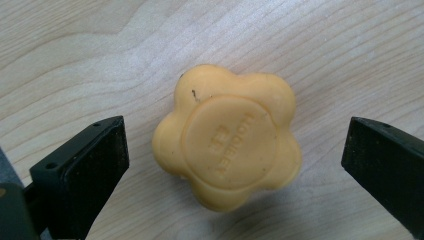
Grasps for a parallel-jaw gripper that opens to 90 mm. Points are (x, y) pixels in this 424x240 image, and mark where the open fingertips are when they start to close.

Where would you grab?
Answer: [[143, 145], [307, 108]]

